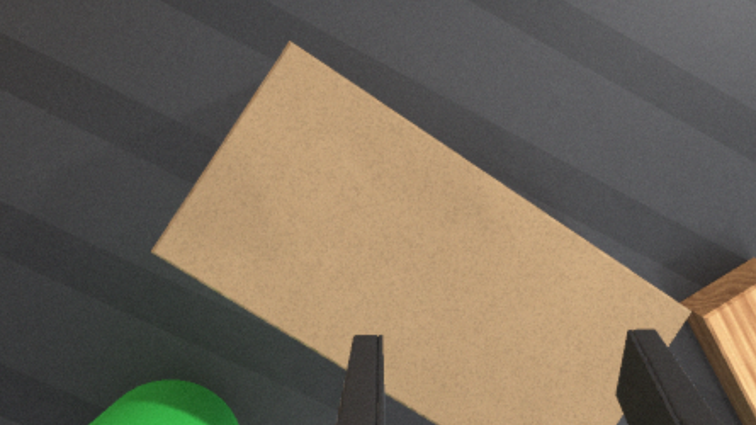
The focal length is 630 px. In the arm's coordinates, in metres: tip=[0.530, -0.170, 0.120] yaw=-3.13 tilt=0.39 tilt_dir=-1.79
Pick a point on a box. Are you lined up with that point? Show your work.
Box: pixel (417, 271)
Where the gripper would land: (467, 314)
Gap right in the image ≈ -0.013 m
Gap up in the image ≈ 0.012 m
Image right, in the arm's axes = (cos(yaw), sin(yaw)) = (cos(-3.13), sin(-3.13)) = (-1.000, -0.012)
Image up, in the arm's axes = (-sin(yaw), cos(yaw)) = (0.012, -1.000)
Move = gap right · image right + gap up · image up = -0.013 · (-1.000, -0.012) + 0.012 · (0.012, -1.000) = (0.013, -0.012) m
New position = tip + move = (0.530, -0.170) + (0.013, -0.012) = (0.543, -0.182) m
Distance to move = √(0.013² + (-0.012)²) = 0.018 m
Lined up (within 0.02 m)? 0.018 < 0.02, so yes
